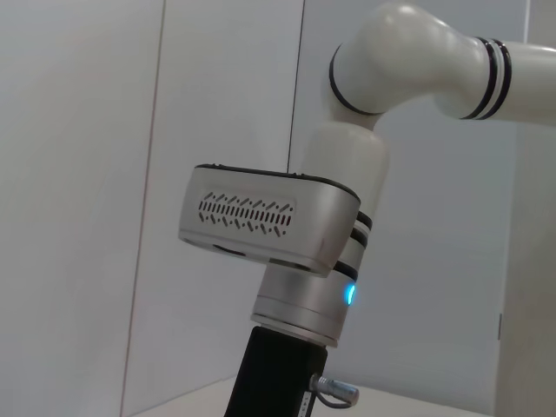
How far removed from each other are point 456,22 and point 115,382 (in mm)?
786

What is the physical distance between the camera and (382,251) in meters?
0.95

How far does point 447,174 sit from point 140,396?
1.997ft

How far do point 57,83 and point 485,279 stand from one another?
0.72 m

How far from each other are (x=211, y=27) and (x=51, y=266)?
16.50 inches

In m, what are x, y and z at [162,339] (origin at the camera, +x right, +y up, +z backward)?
(-0.152, -0.179, -0.740)

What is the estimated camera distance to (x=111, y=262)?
64.2 cm

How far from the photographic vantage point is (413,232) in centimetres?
93.5

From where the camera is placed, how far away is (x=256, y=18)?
0.89m

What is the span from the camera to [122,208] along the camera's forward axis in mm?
649

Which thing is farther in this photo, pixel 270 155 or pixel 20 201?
pixel 270 155

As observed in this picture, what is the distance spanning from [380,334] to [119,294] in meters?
0.49

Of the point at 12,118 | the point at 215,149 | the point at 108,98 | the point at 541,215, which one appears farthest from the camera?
the point at 541,215

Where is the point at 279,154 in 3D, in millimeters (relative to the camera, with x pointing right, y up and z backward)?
(13, 107, -998)

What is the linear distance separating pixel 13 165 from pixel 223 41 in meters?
0.41

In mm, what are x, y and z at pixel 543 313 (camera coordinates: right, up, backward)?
(743, -281, -1465)

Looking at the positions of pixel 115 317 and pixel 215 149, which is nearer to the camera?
pixel 115 317

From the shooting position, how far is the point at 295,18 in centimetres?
101.6

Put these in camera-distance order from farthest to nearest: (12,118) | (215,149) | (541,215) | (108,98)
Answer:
(541,215)
(215,149)
(108,98)
(12,118)

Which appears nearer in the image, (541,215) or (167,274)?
(167,274)

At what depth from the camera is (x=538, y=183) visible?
1.67 m

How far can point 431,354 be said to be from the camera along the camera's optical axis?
91.4cm

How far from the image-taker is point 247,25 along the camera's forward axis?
2.850 feet
